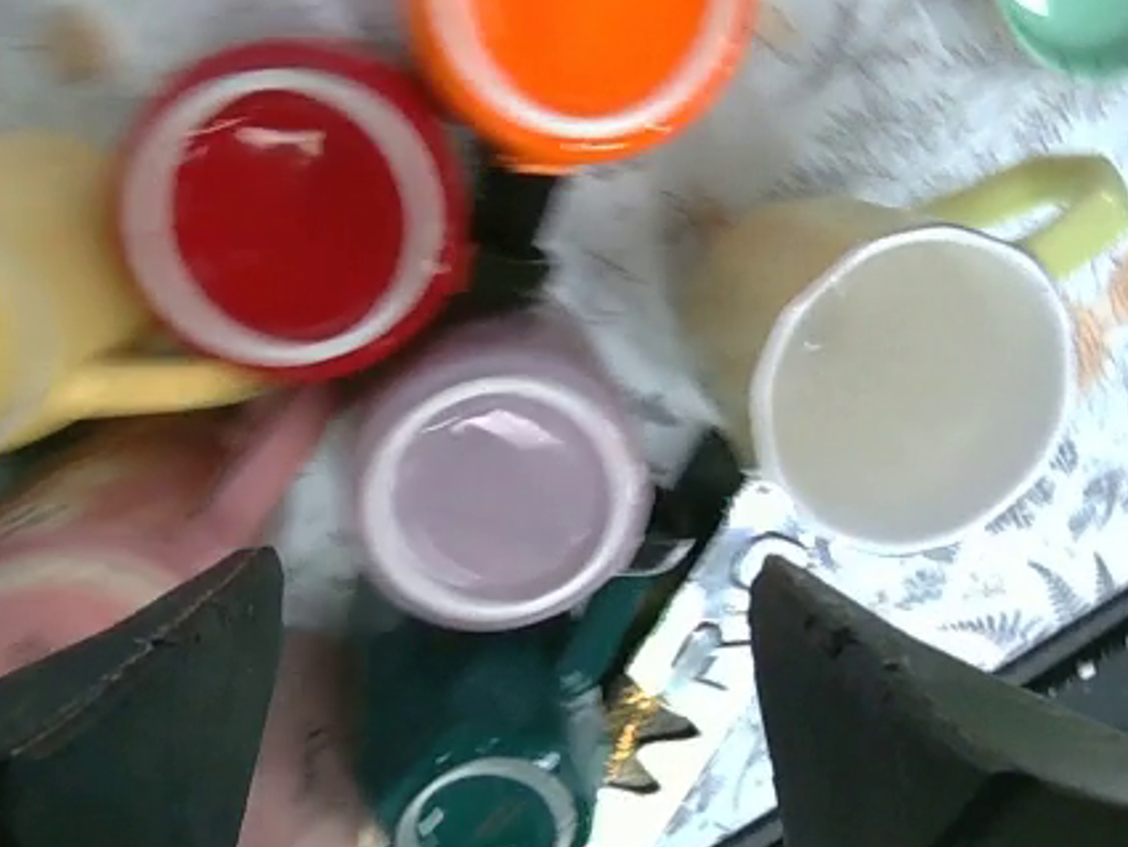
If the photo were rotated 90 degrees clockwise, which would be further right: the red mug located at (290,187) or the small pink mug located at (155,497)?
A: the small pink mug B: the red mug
B
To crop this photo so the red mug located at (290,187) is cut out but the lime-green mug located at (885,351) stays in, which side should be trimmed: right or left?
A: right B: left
B
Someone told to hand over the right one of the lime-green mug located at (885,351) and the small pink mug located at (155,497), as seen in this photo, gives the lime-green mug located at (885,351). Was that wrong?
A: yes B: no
B
